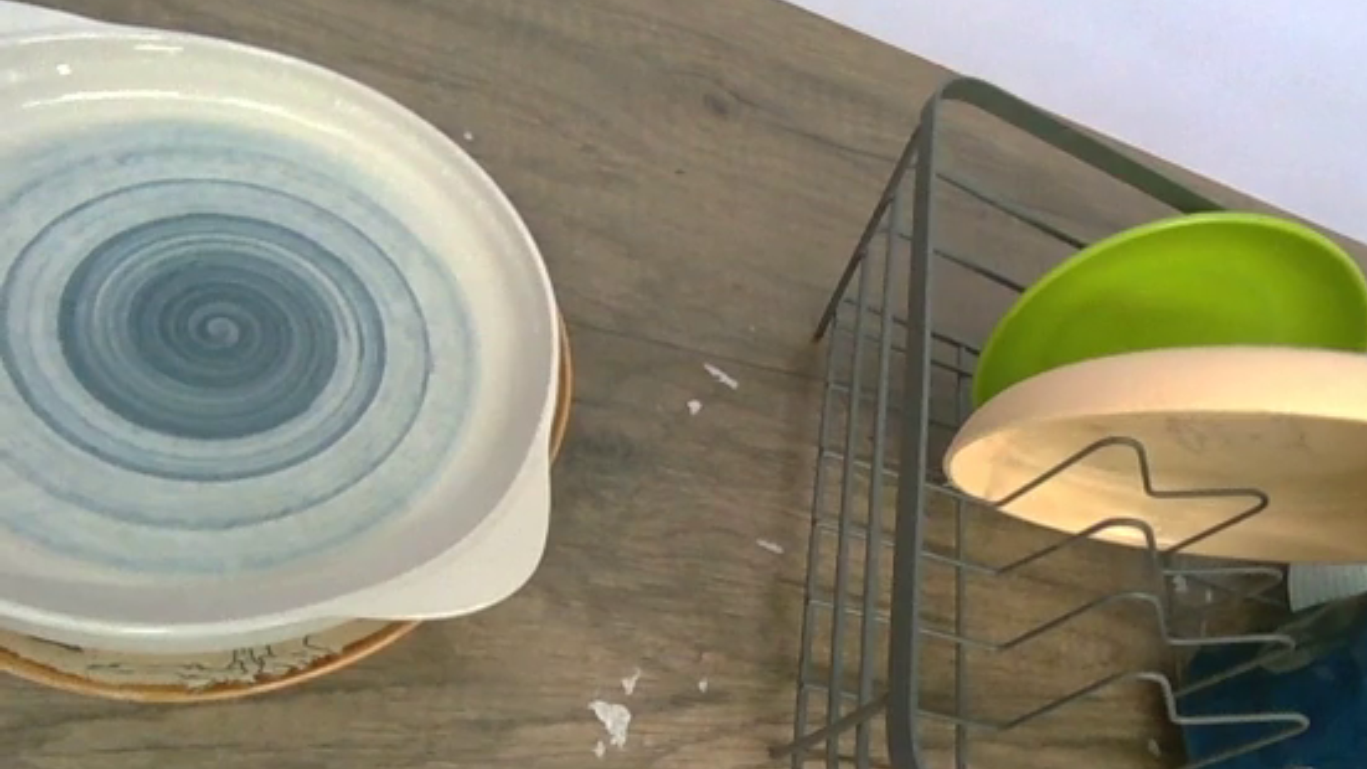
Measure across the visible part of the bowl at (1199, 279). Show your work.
Physical span ≈ 12.7 cm
Opposite edges: (997, 322), (1361, 271)
Span in the image = √((1361 - 997)² + (322 - 271)²) = 368 px
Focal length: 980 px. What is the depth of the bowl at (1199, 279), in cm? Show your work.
Distance from the camera = focal length · physical span / span in the image = 980 · 12.7 / 368 = 33.8 cm
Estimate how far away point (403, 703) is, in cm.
27.8
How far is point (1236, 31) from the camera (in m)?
0.519
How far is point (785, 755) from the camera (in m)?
0.323
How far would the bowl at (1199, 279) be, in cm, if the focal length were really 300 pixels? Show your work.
Distance from the camera = focal length · physical span / span in the image = 300 · 12.7 / 368 = 10.4 cm
